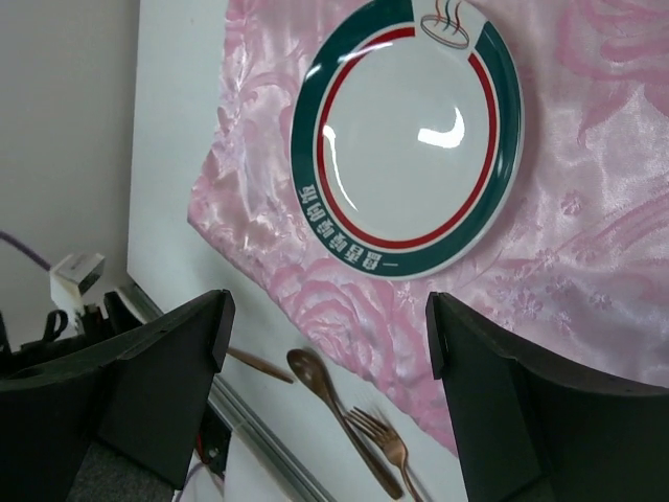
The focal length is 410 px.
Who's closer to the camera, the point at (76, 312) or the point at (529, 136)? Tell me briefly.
The point at (529, 136) is in front.

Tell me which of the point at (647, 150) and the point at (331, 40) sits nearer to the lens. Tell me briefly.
It looks like the point at (647, 150) is nearer.

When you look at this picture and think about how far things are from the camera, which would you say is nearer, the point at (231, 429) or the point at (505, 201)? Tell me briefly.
That's the point at (505, 201).

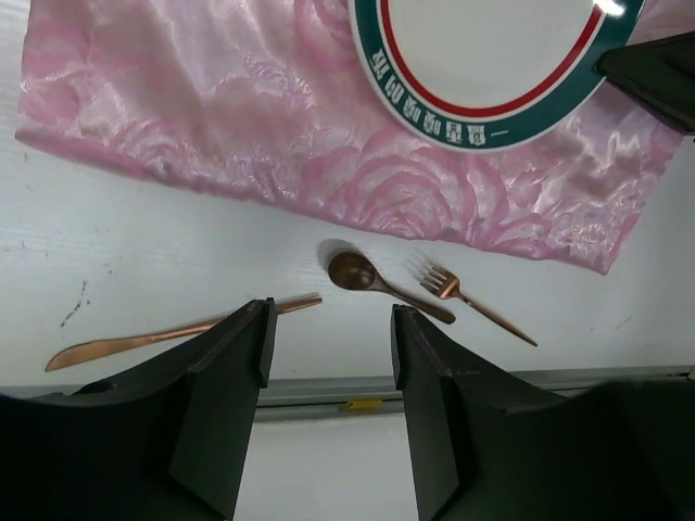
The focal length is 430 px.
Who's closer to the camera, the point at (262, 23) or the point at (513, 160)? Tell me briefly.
The point at (262, 23) is in front.

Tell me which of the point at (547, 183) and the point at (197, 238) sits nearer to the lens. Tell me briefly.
It looks like the point at (197, 238) is nearer.

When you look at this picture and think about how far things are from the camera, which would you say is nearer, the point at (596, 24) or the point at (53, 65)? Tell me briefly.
That's the point at (53, 65).

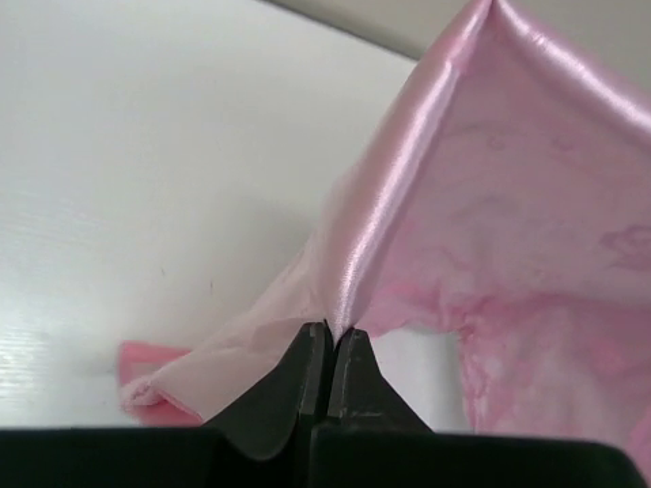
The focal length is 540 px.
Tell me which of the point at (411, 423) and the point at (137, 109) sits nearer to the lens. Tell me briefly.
It looks like the point at (411, 423) is nearer.

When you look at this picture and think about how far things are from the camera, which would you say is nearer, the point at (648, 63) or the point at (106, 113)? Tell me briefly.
That's the point at (106, 113).

